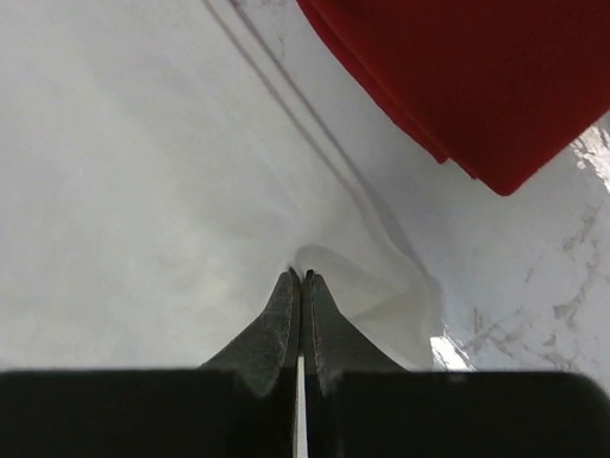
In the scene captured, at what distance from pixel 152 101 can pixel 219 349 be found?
11.9 centimetres

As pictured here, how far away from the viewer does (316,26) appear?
6.06 inches

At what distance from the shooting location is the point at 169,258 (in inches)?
8.81

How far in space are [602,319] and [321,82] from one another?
0.419 ft

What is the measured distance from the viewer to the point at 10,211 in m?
0.263

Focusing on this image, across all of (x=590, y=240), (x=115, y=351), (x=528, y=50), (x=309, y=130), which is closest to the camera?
(x=528, y=50)

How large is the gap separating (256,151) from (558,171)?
11.0 centimetres

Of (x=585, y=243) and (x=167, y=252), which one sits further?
(x=167, y=252)

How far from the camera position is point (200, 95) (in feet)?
0.631

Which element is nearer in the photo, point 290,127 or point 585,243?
point 585,243

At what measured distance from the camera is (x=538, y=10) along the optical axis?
0.368 ft

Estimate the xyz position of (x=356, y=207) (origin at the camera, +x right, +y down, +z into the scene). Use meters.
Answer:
(0.020, -0.008, 0.179)

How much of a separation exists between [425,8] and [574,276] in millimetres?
100

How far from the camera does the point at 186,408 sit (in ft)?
0.107

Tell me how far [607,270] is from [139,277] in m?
0.201

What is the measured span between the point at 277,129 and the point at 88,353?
18.1cm

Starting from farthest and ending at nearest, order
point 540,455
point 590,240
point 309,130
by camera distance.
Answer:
point 309,130 > point 590,240 > point 540,455

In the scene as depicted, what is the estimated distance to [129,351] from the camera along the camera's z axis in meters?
0.254

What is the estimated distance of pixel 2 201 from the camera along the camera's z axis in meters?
0.264

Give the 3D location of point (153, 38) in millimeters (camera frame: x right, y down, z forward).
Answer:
(-64, -80, 194)

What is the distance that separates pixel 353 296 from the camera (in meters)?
0.190

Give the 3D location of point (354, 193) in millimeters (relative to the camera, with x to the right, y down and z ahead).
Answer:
(19, -14, 177)
